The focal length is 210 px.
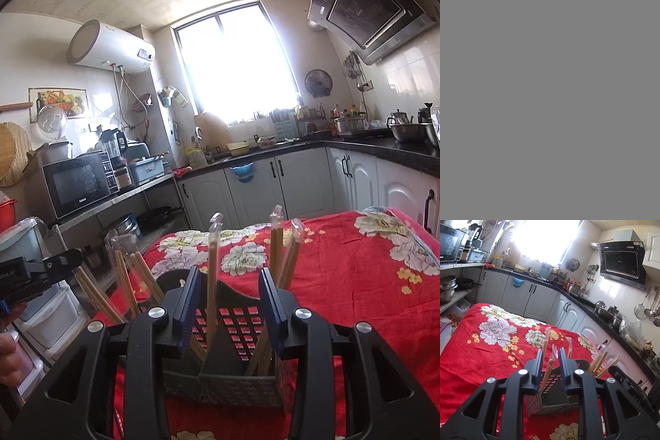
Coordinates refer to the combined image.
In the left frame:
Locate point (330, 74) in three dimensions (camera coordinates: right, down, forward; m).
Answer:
(1.079, -1.463, 1.477)

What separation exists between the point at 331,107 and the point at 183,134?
1.582 metres

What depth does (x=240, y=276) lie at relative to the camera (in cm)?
40.5

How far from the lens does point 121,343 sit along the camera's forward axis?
0.063 meters

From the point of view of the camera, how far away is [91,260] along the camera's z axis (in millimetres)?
1057

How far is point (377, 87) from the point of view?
1001 mm

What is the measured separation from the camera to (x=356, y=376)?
0.145 ft

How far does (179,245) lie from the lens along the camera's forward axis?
0.609 m

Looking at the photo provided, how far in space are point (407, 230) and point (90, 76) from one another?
87.36 inches

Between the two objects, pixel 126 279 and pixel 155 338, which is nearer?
pixel 155 338

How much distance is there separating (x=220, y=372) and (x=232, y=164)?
154.2cm

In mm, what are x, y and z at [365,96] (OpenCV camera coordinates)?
(1243, -1085, 1233)

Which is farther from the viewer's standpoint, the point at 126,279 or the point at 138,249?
the point at 138,249

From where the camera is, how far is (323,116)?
1624 mm

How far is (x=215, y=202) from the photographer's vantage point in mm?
1743

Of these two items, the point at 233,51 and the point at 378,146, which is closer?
the point at 378,146

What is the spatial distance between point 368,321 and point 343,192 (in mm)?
1208

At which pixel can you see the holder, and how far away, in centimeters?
[224,382], 12.5 centimeters
